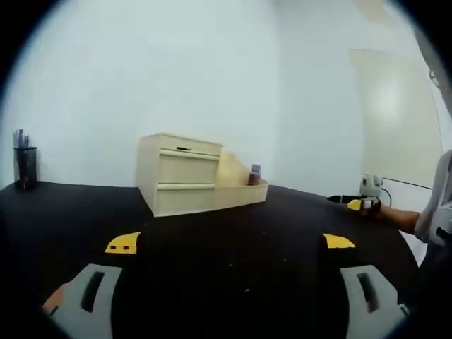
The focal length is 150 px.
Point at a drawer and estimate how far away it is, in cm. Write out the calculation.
Location: (179, 167)
Edges: (187, 183), (189, 152)
Apparent size = √((189 - 187)² + (183 - 152)²) = 31 px
Physical size ≈ 5.8 cm
Distance = focal length × physical size / apparent size = 150 × 5.8 / 31 = 28.1 cm
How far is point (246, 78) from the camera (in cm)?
60.9
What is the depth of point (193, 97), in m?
0.46
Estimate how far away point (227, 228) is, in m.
0.24
